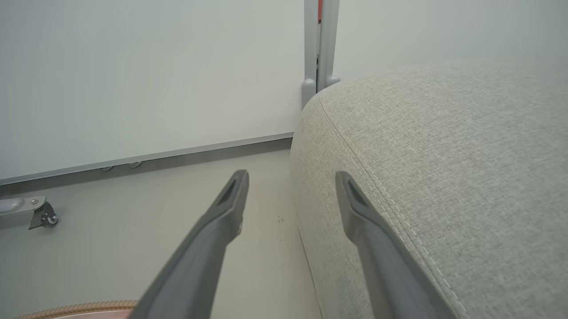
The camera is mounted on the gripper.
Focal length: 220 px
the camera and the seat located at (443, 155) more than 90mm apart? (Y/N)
Y
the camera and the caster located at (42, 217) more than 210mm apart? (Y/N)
Y
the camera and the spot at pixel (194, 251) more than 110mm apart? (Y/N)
N
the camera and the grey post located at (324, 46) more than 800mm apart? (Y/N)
N
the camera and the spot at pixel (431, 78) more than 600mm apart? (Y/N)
N
